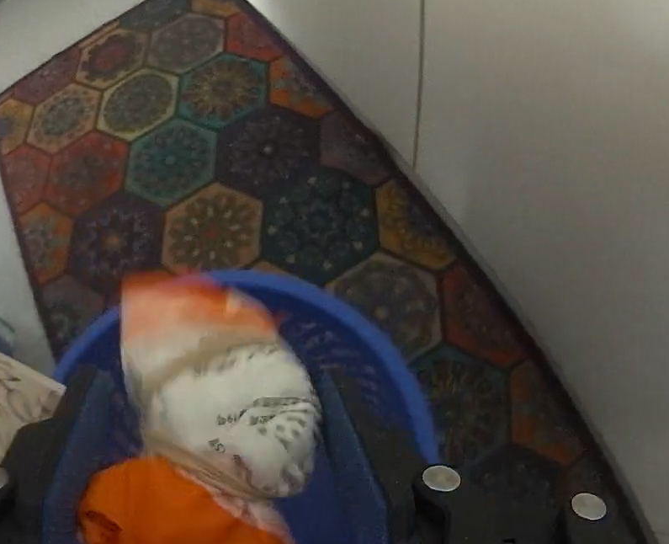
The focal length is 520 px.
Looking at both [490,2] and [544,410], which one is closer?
[490,2]

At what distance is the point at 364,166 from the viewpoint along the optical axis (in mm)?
627

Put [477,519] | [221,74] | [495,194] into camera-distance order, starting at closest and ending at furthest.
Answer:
[477,519] → [495,194] → [221,74]

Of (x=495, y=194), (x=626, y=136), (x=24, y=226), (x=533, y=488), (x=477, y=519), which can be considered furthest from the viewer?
(x=24, y=226)

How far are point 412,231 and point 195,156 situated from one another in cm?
29.7

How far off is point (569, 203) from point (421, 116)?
0.553 feet

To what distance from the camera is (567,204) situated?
30.8 centimetres

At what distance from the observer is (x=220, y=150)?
0.648m

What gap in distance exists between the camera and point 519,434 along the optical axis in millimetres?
510

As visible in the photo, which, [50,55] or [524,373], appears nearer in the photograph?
[524,373]

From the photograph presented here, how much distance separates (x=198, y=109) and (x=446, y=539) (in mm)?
694

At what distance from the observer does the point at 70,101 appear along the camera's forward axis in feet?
2.316

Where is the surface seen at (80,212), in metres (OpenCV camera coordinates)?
(-0.339, -0.080, 0.631)

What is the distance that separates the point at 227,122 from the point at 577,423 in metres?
0.574

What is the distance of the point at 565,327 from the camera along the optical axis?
401 millimetres

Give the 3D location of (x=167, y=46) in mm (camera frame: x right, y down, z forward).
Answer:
(-249, -356, 726)

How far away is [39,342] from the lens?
570 millimetres

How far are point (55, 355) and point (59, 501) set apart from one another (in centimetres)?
57.3

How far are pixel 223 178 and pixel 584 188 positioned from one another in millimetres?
462

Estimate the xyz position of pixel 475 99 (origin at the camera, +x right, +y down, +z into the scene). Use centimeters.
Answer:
(10.2, -11.5, 33.6)

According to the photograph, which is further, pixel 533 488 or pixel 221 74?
pixel 221 74

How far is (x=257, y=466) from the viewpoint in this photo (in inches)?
4.12

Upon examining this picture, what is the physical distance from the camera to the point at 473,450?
1.664 ft
